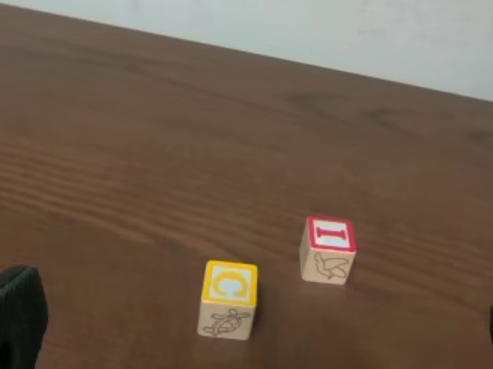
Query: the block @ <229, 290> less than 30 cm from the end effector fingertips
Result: Yes.
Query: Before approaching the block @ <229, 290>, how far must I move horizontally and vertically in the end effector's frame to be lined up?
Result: Left by 1.9 cm / down by 12.8 cm.
